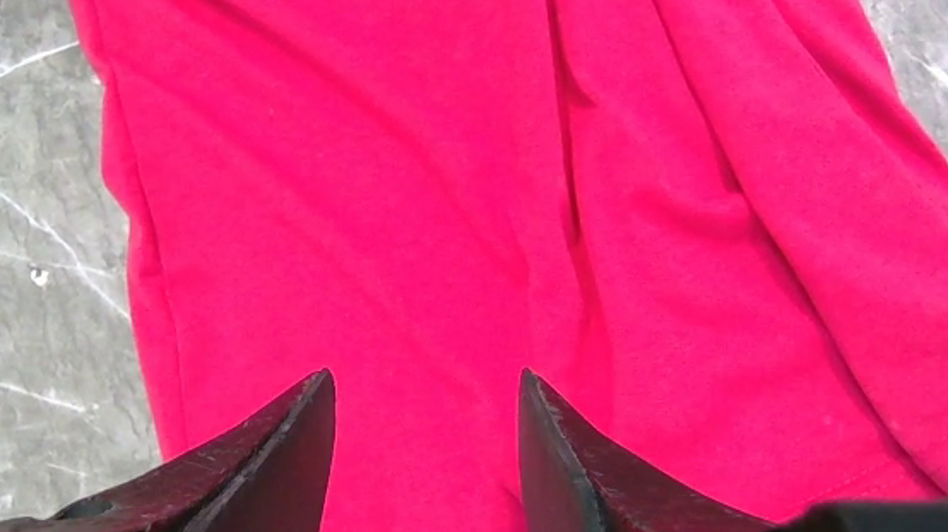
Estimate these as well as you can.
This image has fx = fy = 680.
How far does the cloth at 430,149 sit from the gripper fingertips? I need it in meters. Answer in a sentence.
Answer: The separation between the fingertips and the cloth at 430,149 measures 0.120 m.
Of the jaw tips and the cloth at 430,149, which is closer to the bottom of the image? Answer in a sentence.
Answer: The jaw tips are closer to the bottom edge than the cloth at 430,149.
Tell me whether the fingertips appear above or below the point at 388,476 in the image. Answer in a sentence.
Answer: In the image, the fingertips are above the point at 388,476.
